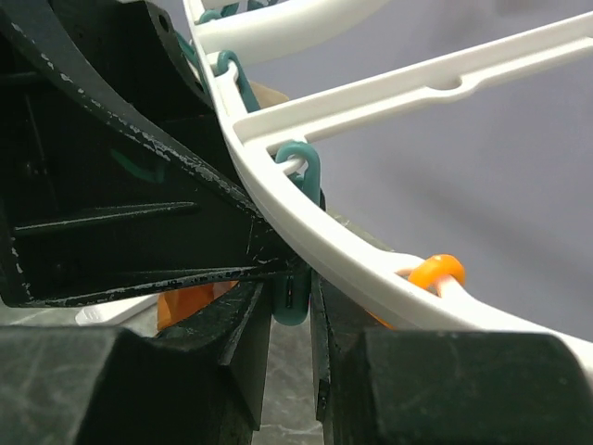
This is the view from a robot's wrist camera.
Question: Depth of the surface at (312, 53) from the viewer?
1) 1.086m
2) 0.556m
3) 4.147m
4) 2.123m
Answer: 2) 0.556m

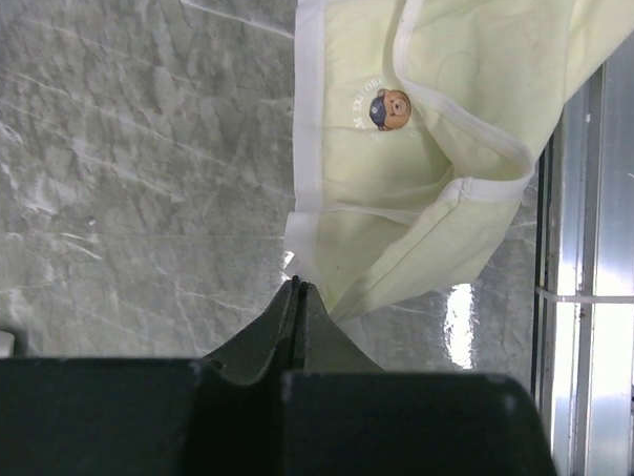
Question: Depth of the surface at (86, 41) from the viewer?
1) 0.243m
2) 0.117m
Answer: 1) 0.243m

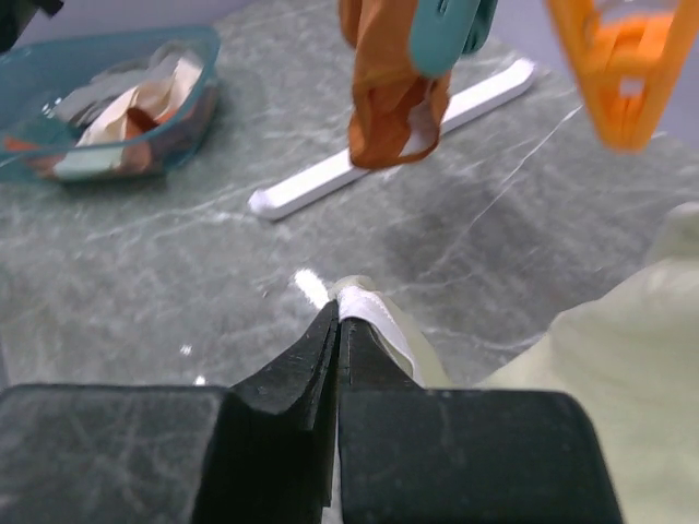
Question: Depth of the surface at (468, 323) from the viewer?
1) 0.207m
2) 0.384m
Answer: 2) 0.384m

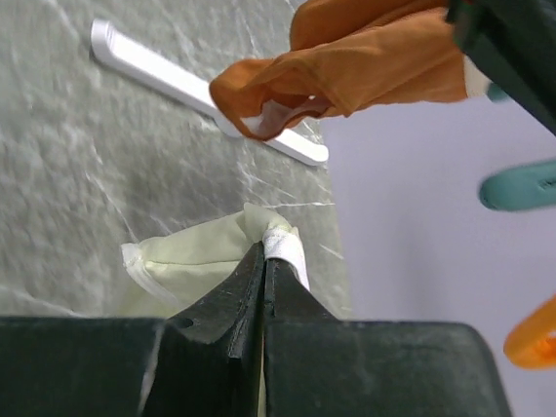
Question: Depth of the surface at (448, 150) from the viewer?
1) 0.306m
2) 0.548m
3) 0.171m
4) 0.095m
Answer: 2) 0.548m

